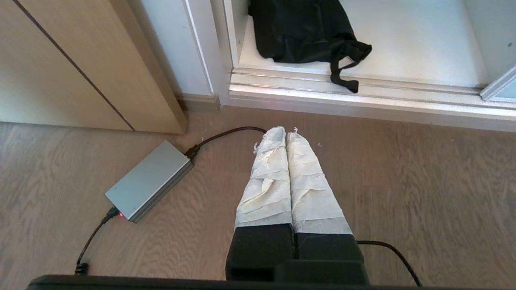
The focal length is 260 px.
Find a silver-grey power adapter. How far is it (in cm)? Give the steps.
Location: (142, 187)
Opposite edges: (118, 209), (181, 152)
Size in the image = √((181 - 118)² + (209 - 152)²) = 85 px
True size ≈ 21.7 cm
Distance from the camera = focal length · true size / size in the image = 260 · 21.7 / 85 = 66.4 cm
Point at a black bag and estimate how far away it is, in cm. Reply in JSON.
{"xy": [303, 30], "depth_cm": 81.2}
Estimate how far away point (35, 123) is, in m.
0.858
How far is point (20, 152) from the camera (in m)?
0.816
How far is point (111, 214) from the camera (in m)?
0.705
